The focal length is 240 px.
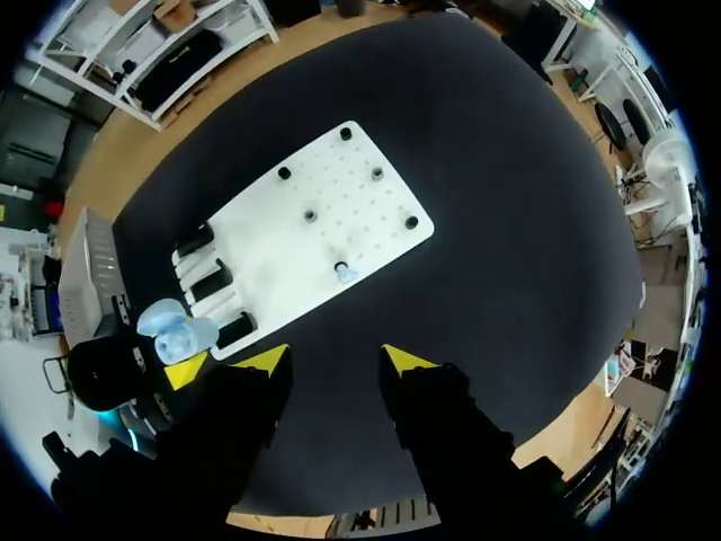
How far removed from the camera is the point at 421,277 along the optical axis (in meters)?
0.226

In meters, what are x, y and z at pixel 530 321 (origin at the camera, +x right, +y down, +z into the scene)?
(0.208, 0.066, 0.203)

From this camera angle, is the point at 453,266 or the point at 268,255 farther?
the point at 268,255

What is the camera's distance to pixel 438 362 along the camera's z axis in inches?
8.61

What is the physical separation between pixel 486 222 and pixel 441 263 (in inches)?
2.71

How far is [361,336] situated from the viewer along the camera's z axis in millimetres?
232

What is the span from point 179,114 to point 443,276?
2010mm

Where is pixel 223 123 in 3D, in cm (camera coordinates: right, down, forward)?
(-18.1, -20.8, 27.7)

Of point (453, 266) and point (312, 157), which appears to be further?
point (312, 157)

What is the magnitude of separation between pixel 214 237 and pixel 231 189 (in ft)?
0.205

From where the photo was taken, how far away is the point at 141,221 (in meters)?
0.296

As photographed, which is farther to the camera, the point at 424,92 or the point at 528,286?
the point at 424,92

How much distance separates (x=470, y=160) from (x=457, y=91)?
0.364 feet

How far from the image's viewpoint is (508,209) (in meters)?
0.214

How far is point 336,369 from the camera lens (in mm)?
234

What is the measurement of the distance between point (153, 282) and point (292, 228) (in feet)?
0.828

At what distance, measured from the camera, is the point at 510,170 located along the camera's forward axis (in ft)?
0.704

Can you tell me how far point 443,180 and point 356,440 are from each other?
0.311 meters

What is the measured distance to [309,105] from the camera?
25.6 cm

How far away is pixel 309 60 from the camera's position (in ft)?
0.863

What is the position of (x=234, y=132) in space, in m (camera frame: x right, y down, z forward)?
(-0.154, -0.183, 0.272)
